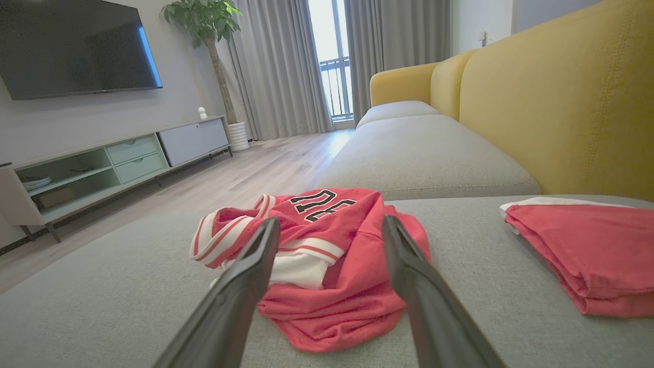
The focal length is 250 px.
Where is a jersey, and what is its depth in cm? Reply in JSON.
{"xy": [332, 304], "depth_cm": 21.2}
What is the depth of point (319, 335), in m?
0.201
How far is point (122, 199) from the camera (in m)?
2.099
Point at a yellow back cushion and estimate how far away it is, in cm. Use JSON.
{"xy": [557, 83], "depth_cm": 50.6}
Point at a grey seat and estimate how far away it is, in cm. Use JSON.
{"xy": [96, 313], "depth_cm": 28.5}
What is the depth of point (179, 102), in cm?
275.9
